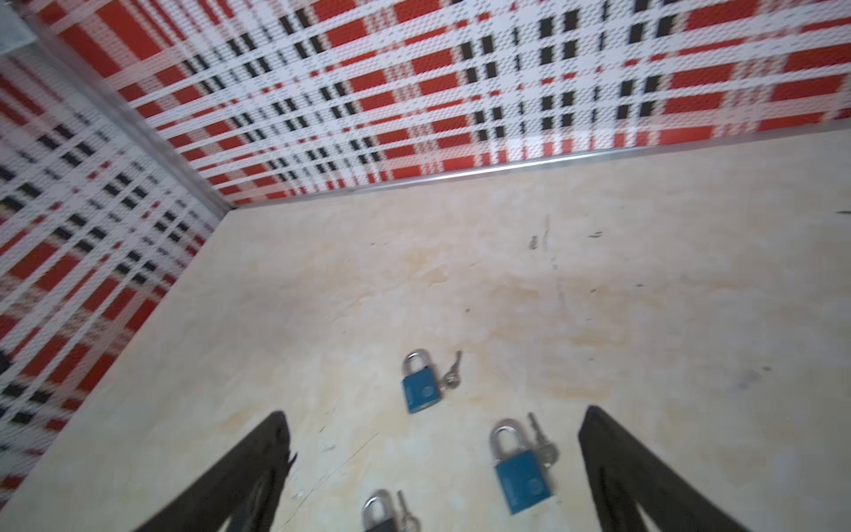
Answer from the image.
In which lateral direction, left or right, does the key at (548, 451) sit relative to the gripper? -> right
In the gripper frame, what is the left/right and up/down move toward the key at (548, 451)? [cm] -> 10.7cm to the right and 17.7cm down
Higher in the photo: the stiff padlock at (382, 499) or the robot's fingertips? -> the robot's fingertips
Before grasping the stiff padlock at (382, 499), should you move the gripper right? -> nope
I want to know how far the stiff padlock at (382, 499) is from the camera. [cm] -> 28.9cm
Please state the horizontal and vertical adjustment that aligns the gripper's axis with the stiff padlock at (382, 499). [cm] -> 4.5cm to the left and 23.7cm down
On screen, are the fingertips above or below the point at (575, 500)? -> above
